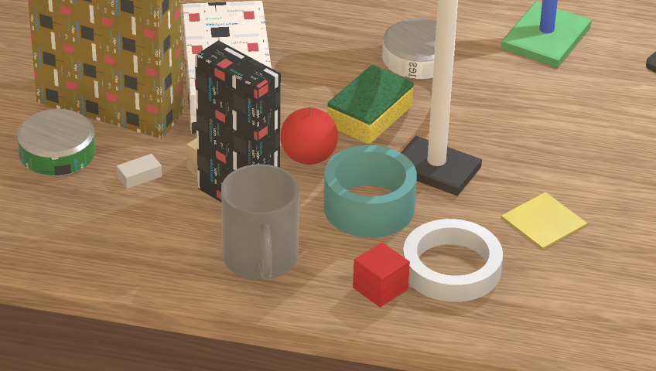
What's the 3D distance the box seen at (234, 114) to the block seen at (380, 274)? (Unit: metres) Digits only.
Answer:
0.2
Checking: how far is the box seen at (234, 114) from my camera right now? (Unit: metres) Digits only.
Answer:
2.2
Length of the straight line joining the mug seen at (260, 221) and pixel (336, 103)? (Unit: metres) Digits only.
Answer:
0.3
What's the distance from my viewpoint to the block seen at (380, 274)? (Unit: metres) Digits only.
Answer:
2.1
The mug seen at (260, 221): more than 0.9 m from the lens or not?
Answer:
yes
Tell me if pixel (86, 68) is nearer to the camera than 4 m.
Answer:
yes
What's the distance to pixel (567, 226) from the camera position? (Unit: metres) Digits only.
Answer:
2.2
